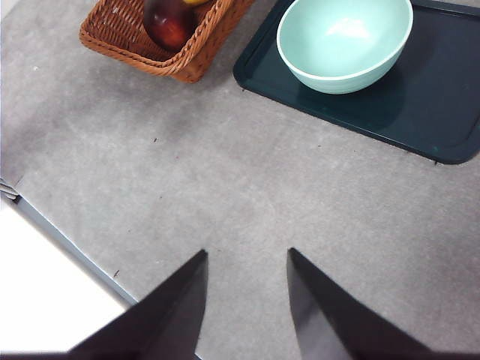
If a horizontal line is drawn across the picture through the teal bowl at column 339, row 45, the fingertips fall below it.
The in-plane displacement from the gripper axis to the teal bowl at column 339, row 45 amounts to 4.0 inches to the right and 2.9 inches up.
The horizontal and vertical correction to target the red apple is 3.6 inches to the left and 4.1 inches up.
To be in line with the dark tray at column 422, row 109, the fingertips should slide 6.4 inches to the right.
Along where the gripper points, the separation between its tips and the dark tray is 8.4 inches.
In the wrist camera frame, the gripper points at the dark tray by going up.
